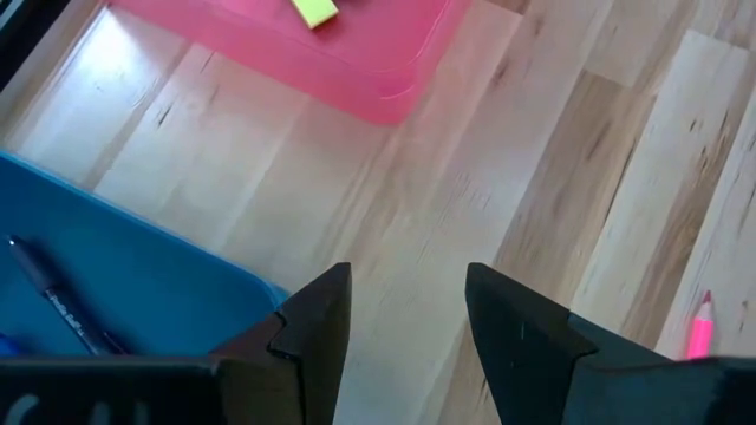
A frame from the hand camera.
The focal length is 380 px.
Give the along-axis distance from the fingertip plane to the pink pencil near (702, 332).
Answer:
roughly 6.0 cm
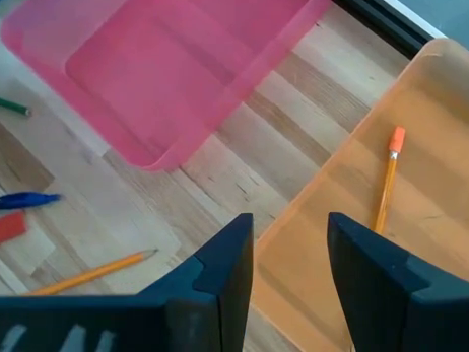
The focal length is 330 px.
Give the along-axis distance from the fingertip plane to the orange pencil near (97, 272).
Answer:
roughly 15.3 cm
